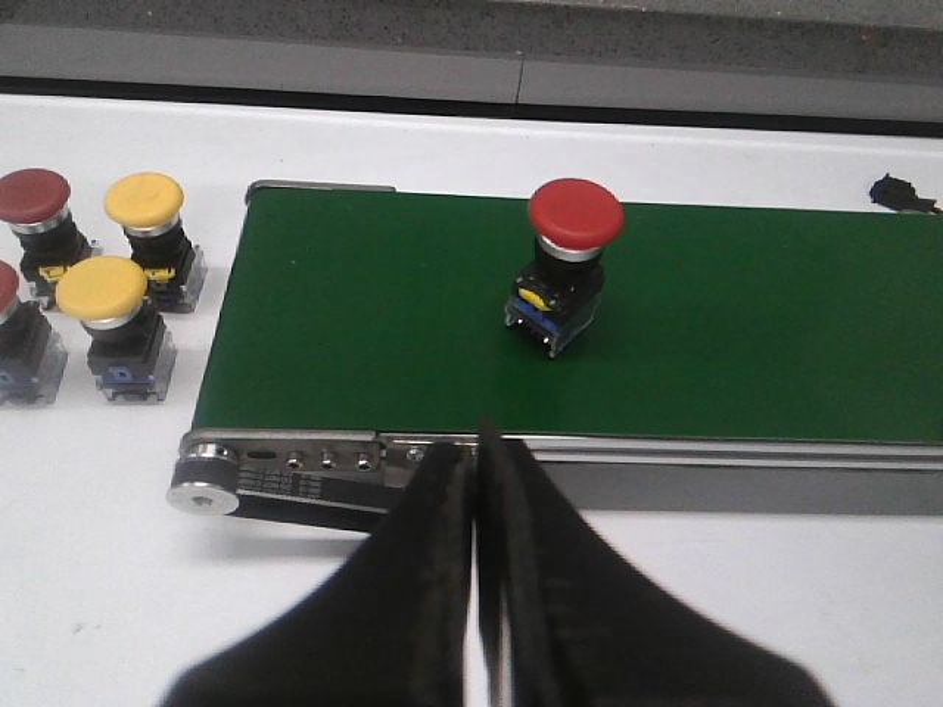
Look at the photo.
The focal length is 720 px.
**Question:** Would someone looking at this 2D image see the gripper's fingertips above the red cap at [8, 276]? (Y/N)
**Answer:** N.

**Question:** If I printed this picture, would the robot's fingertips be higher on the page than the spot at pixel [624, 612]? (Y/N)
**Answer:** Y.

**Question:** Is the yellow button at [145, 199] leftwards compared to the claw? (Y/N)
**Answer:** Y.

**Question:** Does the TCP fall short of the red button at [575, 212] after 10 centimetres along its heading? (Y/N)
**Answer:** Y.

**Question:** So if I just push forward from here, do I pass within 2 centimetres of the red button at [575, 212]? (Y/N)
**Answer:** N.

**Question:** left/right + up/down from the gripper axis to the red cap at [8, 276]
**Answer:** Left 21.1 centimetres; down 2.7 centimetres.

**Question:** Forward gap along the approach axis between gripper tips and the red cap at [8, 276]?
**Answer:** 23.1 centimetres.

